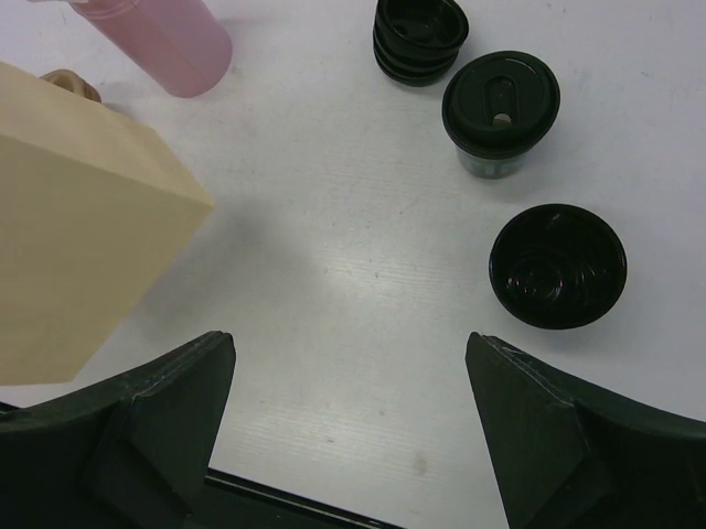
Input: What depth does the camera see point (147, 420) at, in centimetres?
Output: Close to 8.8 cm.
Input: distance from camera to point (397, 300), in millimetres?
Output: It's about 428 mm away.
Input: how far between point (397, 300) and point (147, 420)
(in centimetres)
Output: About 35.1 cm apart.
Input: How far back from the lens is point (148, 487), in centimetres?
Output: Its depth is about 8.8 cm.
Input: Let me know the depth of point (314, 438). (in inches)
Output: 16.6 in, roughly.
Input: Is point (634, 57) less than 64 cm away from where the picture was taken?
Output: Yep
